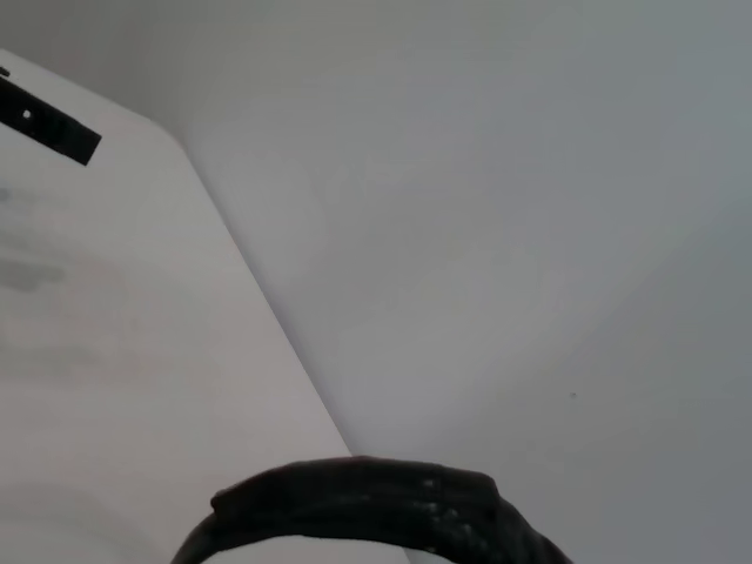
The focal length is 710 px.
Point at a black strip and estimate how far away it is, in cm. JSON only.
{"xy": [47, 126], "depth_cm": 35.0}
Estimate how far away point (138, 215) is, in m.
0.561
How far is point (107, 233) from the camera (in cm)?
51.0
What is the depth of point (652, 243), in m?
0.442
